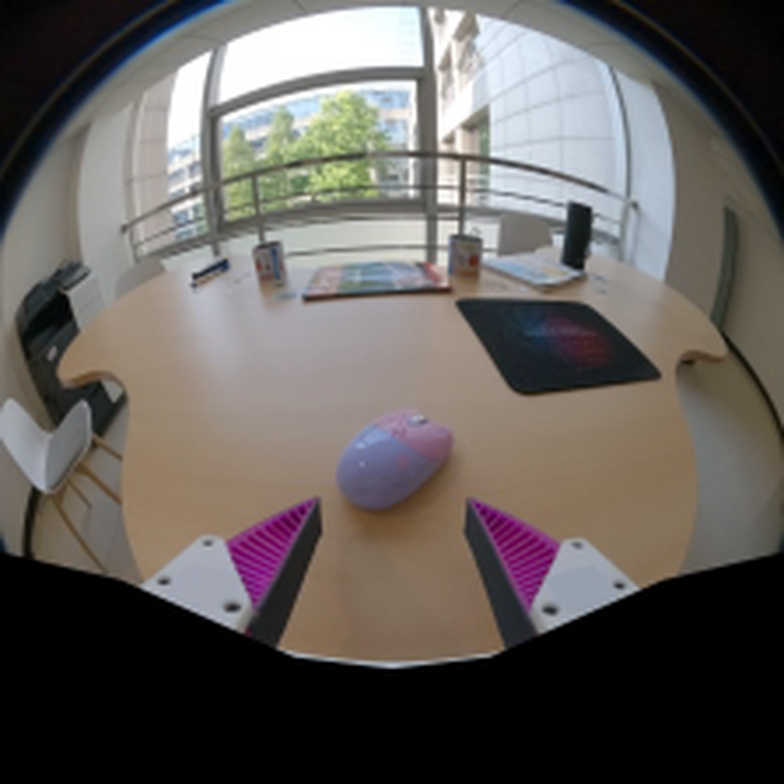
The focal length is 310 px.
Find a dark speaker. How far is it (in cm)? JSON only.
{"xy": [579, 215], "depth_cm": 63.3}
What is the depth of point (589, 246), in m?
0.692
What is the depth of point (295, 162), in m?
1.422
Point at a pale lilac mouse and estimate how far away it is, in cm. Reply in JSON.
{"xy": [397, 453], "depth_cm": 21.2}
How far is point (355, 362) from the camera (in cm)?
36.3
